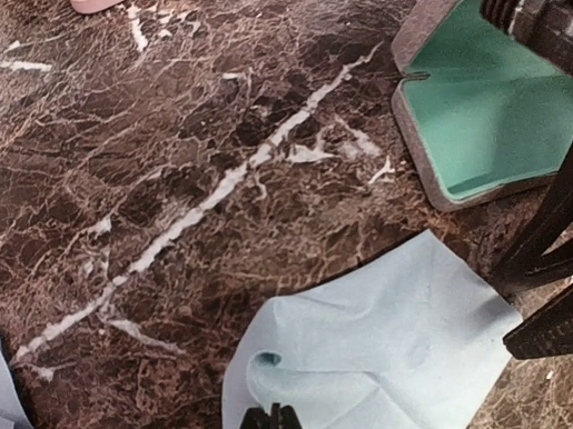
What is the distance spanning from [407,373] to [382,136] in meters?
0.109

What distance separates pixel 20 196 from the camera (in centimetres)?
15.2

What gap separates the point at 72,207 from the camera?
6.06 inches

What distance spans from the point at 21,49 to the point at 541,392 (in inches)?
13.62

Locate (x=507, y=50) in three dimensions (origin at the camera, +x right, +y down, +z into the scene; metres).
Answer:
(0.119, -0.087, 0.168)

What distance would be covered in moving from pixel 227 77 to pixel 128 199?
7.7 centimetres

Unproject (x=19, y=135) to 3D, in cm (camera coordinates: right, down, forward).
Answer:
(-13.7, -4.2, 16.0)

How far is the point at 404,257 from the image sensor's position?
0.159m

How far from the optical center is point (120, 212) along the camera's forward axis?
0.156 m

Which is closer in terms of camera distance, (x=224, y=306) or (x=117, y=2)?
(x=224, y=306)

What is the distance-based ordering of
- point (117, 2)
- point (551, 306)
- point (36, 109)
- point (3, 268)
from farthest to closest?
point (117, 2) → point (36, 109) → point (3, 268) → point (551, 306)

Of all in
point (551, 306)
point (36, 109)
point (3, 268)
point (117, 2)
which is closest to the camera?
point (551, 306)

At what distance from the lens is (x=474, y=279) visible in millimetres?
161

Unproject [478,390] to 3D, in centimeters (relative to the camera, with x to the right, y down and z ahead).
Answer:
(9.0, 8.0, 14.8)

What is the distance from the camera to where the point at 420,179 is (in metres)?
0.175

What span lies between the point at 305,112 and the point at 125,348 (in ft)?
0.437

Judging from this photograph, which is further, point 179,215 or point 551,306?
point 179,215

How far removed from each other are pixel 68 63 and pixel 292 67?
4.81 inches

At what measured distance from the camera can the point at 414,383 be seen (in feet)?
0.476

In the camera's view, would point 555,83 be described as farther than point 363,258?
Yes

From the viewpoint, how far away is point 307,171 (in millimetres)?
169

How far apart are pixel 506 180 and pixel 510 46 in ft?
0.236

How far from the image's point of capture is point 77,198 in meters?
0.155
